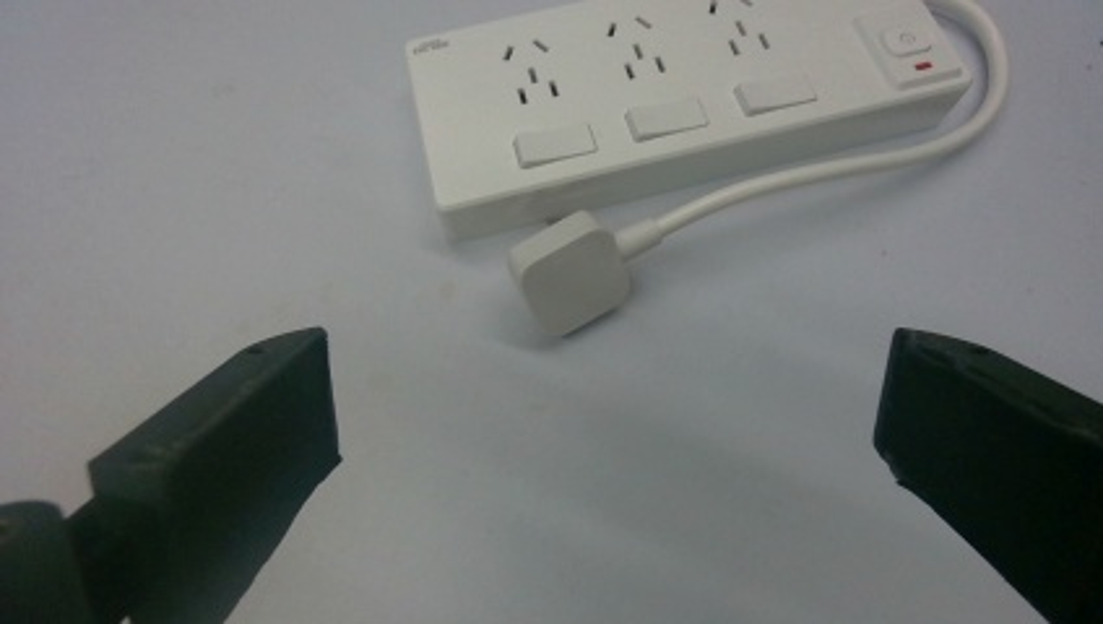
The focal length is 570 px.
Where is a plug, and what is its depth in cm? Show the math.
Position in the image: (568, 266)
Edges: (527, 297), (618, 247)
Size in the image = sqrt((618 - 527)^2 + (297 - 247)^2) = 104 px
Real size ≈ 3.5 cm
Distance = focal length * real size / size in the image = 570 * 3.5 / 104 = 19.2 cm
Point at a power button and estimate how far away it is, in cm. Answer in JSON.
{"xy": [906, 42], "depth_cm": 21.9}
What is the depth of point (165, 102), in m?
0.262
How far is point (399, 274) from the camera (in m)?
0.225
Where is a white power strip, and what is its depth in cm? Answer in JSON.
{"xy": [599, 102], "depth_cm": 21.9}
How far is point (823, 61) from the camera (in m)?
0.222
